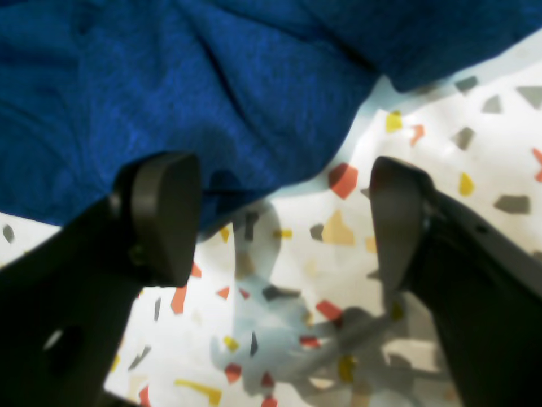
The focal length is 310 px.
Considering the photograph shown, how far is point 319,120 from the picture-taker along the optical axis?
12.0cm

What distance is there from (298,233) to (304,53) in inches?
2.97

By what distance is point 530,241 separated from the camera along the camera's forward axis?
0.105 meters

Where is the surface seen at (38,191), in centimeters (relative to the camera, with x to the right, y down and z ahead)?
(-15.7, -0.8, 21.3)

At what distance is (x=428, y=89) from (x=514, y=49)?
29 mm

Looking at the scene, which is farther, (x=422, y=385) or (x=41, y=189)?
(x=41, y=189)

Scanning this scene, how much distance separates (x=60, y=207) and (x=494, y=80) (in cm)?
24.3

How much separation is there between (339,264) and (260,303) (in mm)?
46

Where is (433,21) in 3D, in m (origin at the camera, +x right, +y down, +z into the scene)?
(0.055, -0.061, 0.101)

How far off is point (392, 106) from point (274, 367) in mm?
131

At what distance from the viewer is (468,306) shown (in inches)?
2.54

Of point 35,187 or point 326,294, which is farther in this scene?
point 35,187

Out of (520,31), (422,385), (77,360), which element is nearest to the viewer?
(77,360)

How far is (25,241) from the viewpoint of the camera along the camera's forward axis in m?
0.228

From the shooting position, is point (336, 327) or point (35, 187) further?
point (35, 187)

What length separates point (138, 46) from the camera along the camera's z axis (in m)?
0.152

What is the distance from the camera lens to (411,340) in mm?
124

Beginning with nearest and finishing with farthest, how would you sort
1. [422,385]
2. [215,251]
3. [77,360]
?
[77,360], [422,385], [215,251]

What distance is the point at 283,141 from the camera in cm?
11.5

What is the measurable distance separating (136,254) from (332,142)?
8.1 centimetres

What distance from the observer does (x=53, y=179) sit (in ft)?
0.681

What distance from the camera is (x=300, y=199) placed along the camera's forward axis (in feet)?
0.459

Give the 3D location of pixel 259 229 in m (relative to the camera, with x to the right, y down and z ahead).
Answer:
(-0.005, 0.012, 0.150)
